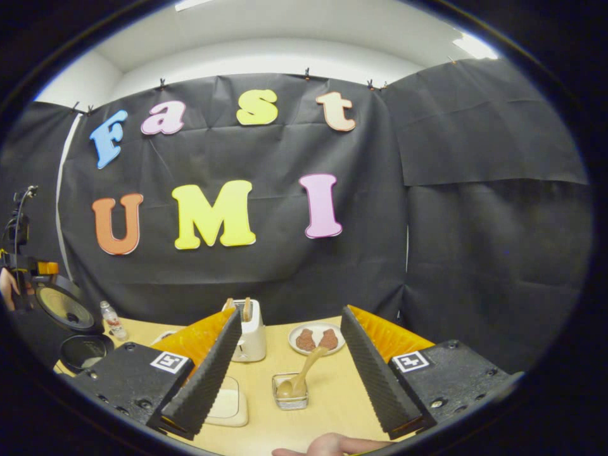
For this photo, is the spot at (446, 312) or the white toaster at (250, 330) closer to the camera?
the white toaster at (250, 330)
How far does the camera sit from the spot at (165, 149)?
~0.720 m
distance camera the spot at (144, 110)
~0.639 m
Work out how far the spot at (209, 224) is from the camera's viewpoint.
~0.806 m
how far away is the spot at (432, 208) from the camera in this shot
~0.867 m
Distance of the spot at (316, 222) from camera < 2 m? Return a boolean.
true
What's the distance from my viewpoint to the spot at (339, 311)?
~0.935 m
